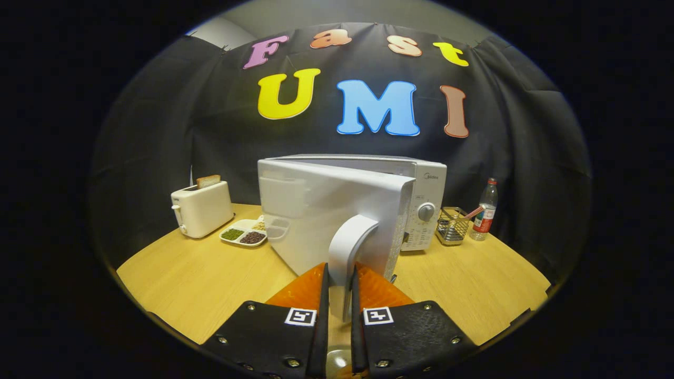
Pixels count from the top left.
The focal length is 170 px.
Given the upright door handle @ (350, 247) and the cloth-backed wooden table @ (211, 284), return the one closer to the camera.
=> upright door handle
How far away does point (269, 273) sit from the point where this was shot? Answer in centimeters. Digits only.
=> 30.1
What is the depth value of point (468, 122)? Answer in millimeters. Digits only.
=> 552
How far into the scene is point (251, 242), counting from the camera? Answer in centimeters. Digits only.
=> 40.5
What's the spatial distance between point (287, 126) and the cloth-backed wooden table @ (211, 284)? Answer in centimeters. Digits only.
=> 70.0
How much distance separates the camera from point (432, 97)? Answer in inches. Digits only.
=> 21.7
